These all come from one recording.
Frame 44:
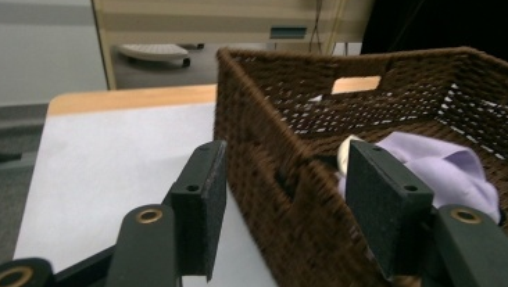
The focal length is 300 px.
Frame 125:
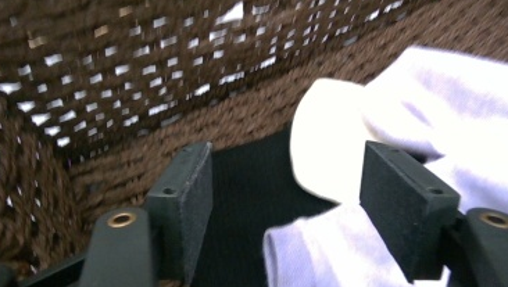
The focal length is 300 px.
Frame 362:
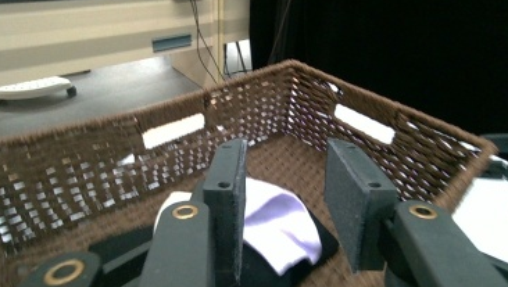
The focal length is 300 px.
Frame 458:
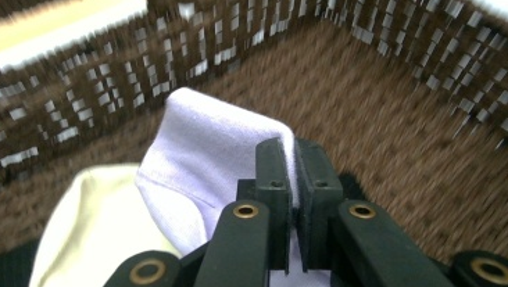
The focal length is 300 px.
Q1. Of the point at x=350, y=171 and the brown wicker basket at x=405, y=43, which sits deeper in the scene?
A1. brown wicker basket at x=405, y=43

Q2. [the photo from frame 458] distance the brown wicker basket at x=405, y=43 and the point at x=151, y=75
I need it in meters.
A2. 0.177

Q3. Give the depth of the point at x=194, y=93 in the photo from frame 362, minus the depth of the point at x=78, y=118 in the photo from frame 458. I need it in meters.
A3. 0.162

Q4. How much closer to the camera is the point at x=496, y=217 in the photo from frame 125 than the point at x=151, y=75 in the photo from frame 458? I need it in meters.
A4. 0.127

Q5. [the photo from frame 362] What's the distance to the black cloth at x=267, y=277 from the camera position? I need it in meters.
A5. 0.244

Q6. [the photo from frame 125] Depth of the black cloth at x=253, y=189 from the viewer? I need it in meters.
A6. 0.163

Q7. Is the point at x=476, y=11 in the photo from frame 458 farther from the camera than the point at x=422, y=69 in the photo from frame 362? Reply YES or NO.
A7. NO

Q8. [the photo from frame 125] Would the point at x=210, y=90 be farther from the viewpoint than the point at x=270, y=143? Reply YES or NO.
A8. YES

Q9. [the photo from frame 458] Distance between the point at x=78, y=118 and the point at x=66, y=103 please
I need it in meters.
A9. 0.016

